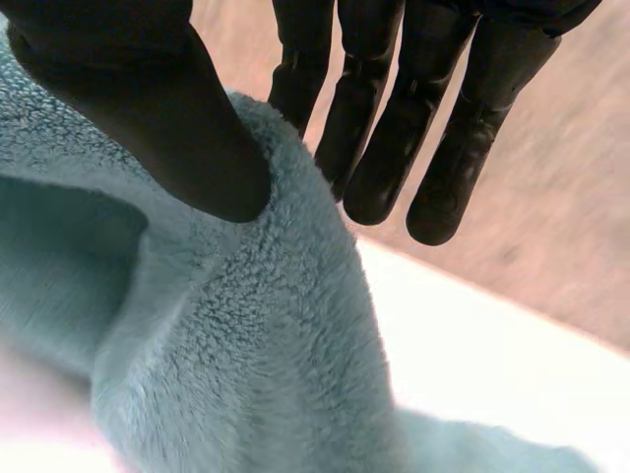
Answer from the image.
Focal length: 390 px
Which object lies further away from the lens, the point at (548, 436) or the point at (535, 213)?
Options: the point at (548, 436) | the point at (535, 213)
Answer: the point at (535, 213)
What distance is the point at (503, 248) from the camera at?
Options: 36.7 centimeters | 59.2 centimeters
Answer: 59.2 centimeters
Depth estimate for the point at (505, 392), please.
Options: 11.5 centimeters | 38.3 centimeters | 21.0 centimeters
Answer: 38.3 centimeters
